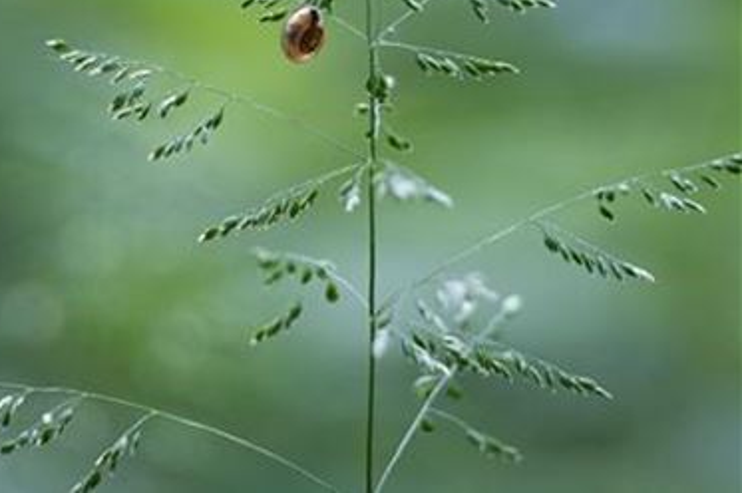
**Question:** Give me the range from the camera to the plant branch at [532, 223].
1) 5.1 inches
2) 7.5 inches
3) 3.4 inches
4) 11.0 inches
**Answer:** 4

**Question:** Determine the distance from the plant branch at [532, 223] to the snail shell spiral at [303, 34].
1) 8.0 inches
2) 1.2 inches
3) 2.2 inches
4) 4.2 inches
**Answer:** 2

